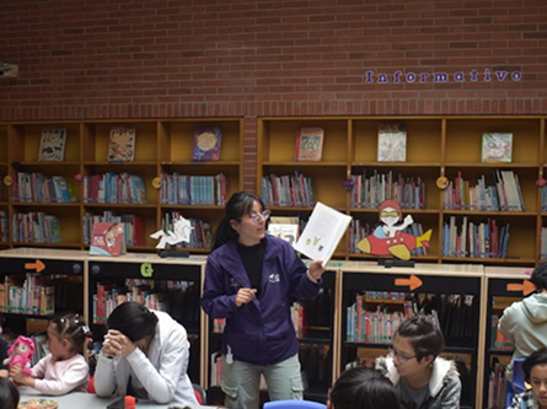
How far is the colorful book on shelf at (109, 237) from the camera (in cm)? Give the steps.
Edges: (90, 240), (124, 240)
Physical size ≈ 26.3 cm
Size in pixels = 124 − 90 = 34 px
Focal length ≈ 830 px
Distance = focal length × physical size / size in pixels = 830 × 26.3 / 34 = 642.0 cm
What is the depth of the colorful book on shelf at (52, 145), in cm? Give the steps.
Edges: (52, 128), (52, 162)
Physical size ≈ 32.7 cm
Size in pixels = 162 − 128 = 34 px
Distance = focal length × physical size / size in pixels = 830 × 32.7 / 34 = 798.3 cm
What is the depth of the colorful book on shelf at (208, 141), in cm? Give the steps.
Edges: (206, 125), (206, 162)
Physical size ≈ 33.4 cm
Size in pixels = 162 − 125 = 37 px
Distance = focal length × physical size / size in pixels = 830 × 33.4 / 37 = 749.2 cm
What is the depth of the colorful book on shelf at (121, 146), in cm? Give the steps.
Edges: (121, 126), (121, 162)
Physical size ≈ 34.1 cm
Size in pixels = 162 − 126 = 36 px
Distance = focal length × physical size / size in pixels = 830 × 34.1 / 36 = 786.2 cm
